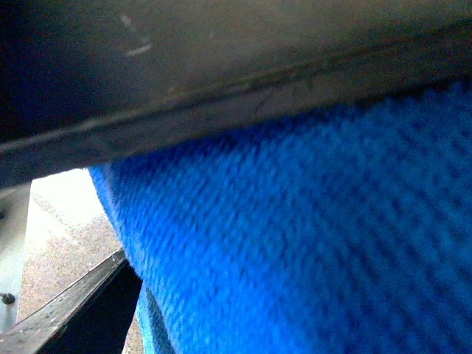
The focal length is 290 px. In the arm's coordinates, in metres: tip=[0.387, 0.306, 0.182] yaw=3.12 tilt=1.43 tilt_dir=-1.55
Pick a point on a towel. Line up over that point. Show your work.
Towel: at (310, 251)
Spot straight below the gripper: (259, 246)
Error right in the image ≈ 0.017 m
Error up in the image ≈ -0.031 m
Image right, in the arm's axes = (cos(yaw), sin(yaw)) = (cos(3.12), sin(3.12)) = (-1.000, 0.022)
Image up, in the arm's axes = (-sin(yaw), cos(yaw)) = (-0.022, -1.000)
Move = error right × image right + error up × image up = 0.017 × (-1.000, 0.022) + (-0.031) × (-0.022, -1.000) = (-0.016, 0.031) m
Target = tip + move = (0.387, 0.306) + (-0.016, 0.031) = (0.371, 0.337) m
Length of the move = √((-0.016)² + 0.031²) = 0.035 m
Lined up already (within 0.02 m)? 0.035 ≥ 0.02, so no
